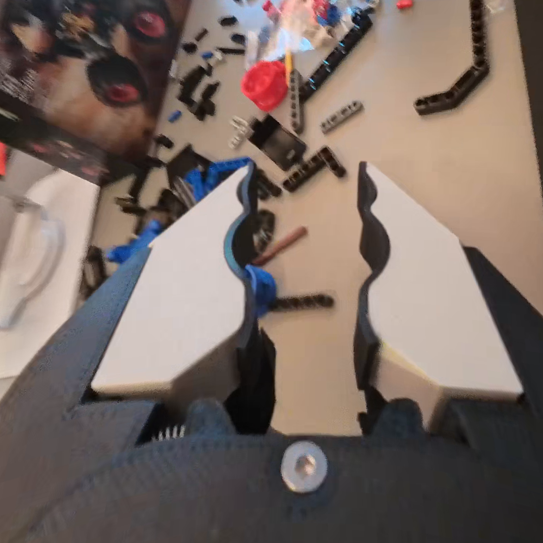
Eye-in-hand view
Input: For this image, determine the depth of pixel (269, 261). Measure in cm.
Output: The depth is 23.6 cm.
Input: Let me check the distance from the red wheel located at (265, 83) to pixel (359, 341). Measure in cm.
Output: approx 23.4 cm
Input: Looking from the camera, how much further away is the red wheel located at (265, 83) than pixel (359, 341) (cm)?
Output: I'd say 17.7 cm.
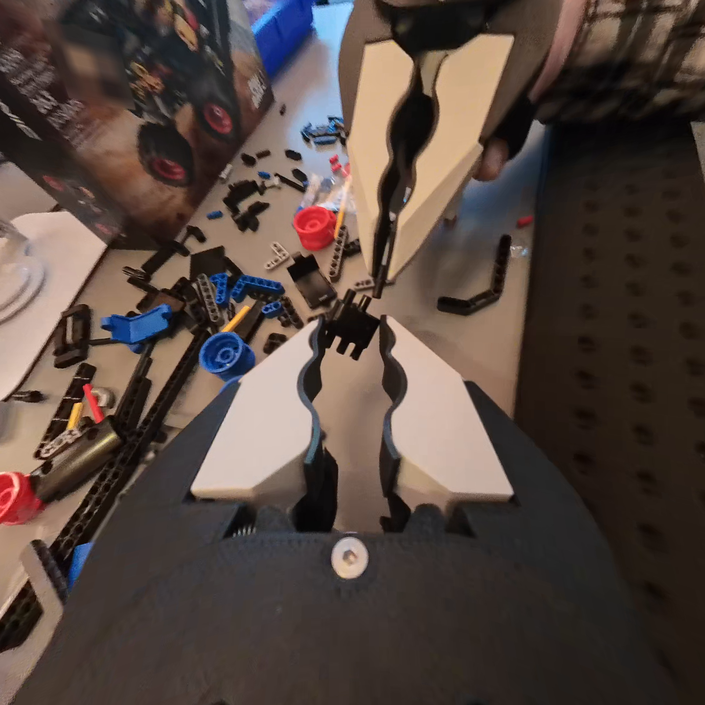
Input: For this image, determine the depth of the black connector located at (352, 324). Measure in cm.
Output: The depth is 14.4 cm.
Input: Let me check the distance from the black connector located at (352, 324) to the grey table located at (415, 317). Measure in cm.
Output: approx 8.1 cm
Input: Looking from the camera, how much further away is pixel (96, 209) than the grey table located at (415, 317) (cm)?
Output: I'd say 4.0 cm.
